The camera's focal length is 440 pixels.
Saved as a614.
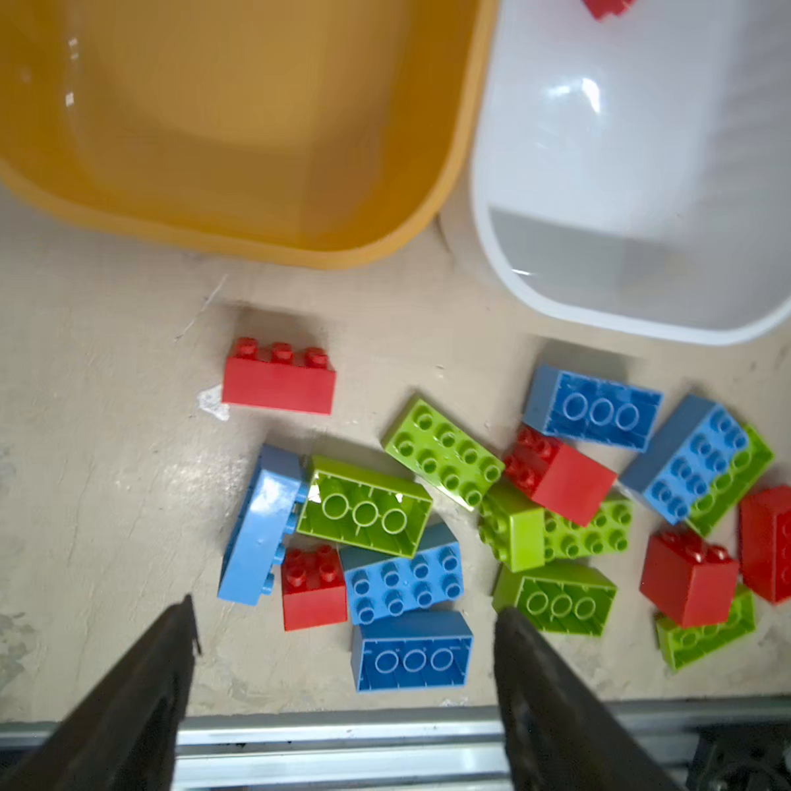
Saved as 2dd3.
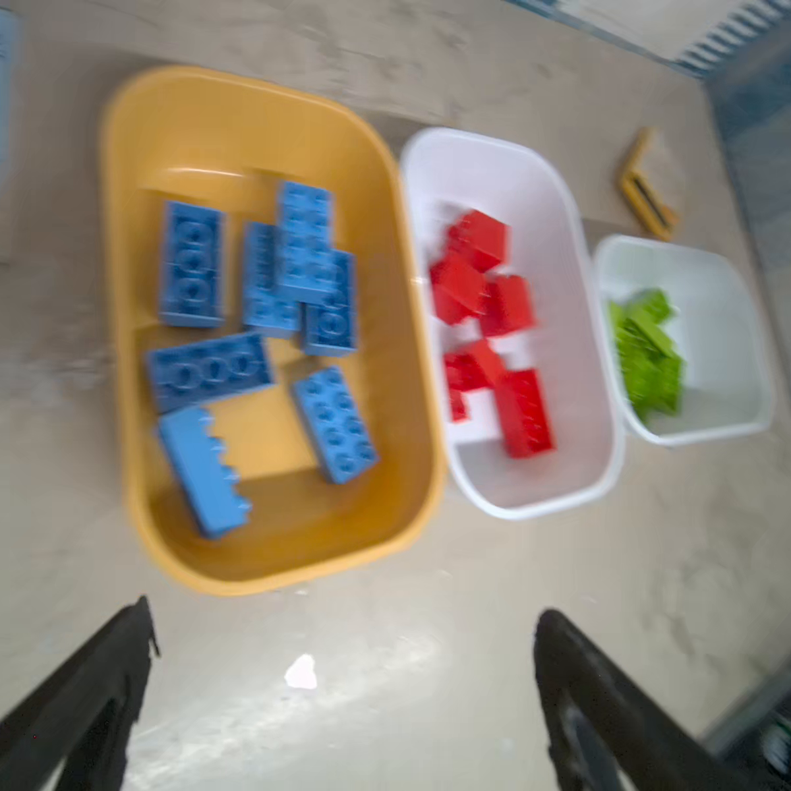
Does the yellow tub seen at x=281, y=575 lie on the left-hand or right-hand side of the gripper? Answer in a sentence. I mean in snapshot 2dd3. The lateral correction needed for the yellow tub seen at x=281, y=575 is to the left.
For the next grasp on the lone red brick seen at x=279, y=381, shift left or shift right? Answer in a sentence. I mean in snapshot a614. Relative to the end effector, the lone red brick seen at x=279, y=381 falls on the left.
